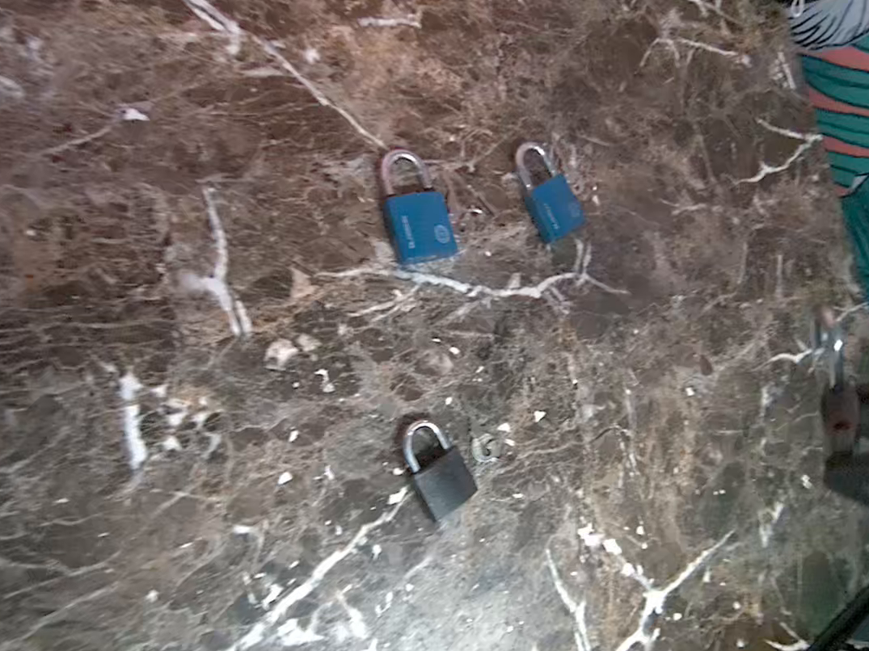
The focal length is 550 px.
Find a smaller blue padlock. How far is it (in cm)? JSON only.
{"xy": [554, 206], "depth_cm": 36.4}
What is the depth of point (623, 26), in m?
0.45
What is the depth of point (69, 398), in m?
0.23
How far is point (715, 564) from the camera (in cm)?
41.9
